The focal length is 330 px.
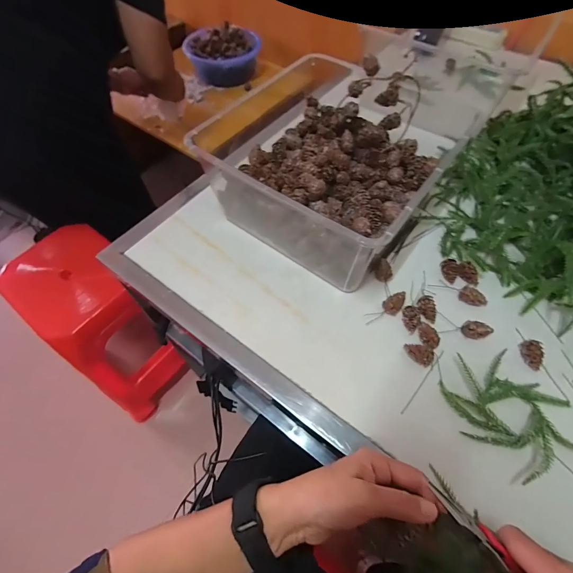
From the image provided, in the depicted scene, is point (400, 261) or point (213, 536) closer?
point (213, 536)

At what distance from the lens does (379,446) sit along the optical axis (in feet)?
1.185

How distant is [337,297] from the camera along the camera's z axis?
0.464 m

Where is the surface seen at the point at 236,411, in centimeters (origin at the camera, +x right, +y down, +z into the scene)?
(-13.0, 32.5, 85.4)

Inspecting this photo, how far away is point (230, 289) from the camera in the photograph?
0.470m

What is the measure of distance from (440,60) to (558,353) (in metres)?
0.711

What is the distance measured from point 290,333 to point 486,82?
71.5cm

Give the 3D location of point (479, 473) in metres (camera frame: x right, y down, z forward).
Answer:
(0.205, 0.198, 0.347)

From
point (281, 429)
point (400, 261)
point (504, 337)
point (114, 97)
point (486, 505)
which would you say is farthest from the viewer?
point (114, 97)

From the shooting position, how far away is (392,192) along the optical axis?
0.481 m

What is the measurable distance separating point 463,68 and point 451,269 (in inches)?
22.32

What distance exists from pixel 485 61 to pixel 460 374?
72.7 centimetres

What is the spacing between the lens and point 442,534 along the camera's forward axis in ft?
0.852

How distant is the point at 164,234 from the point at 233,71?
37.78 inches

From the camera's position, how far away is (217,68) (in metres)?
1.170

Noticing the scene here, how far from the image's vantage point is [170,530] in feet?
0.923

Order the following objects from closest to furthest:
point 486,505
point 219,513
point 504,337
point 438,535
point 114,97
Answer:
1. point 438,535
2. point 219,513
3. point 486,505
4. point 504,337
5. point 114,97

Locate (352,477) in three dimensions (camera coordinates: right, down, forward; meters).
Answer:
(0.054, 0.156, 0.266)

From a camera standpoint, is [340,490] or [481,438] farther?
[481,438]

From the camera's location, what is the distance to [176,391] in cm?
115.3

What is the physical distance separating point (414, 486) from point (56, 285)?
0.887 metres

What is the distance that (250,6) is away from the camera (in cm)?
120.0

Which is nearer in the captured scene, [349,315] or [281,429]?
[349,315]
